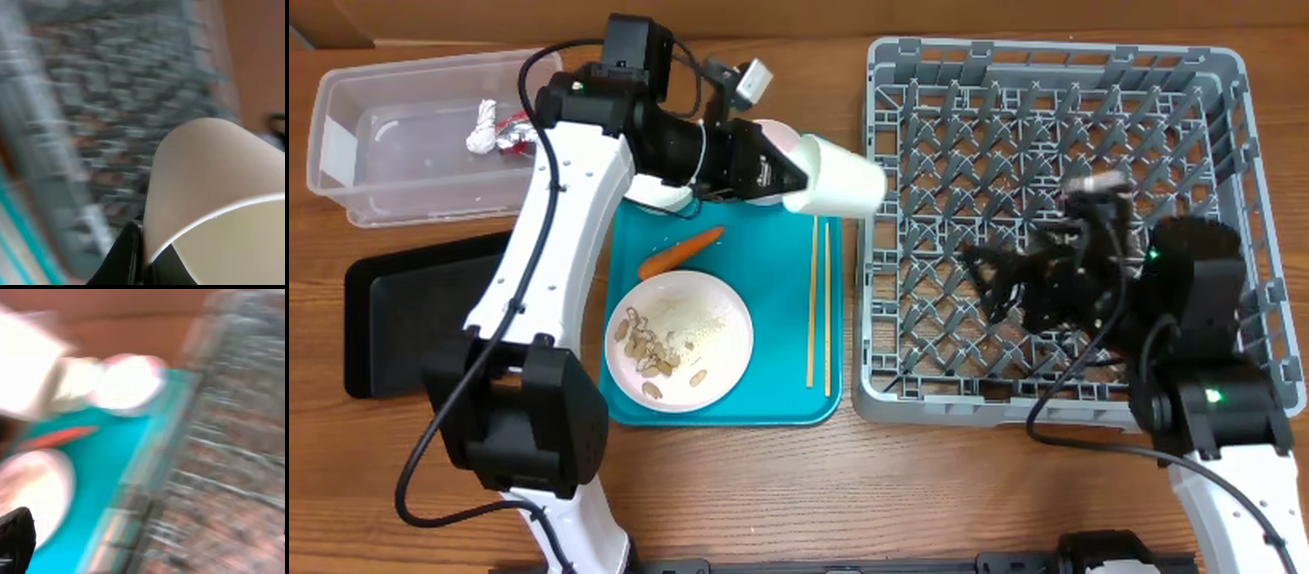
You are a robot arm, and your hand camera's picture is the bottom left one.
- Distance between end-effector fingertips and the bowl near (x=122, y=381), in centimeters?
- around 41.0 cm
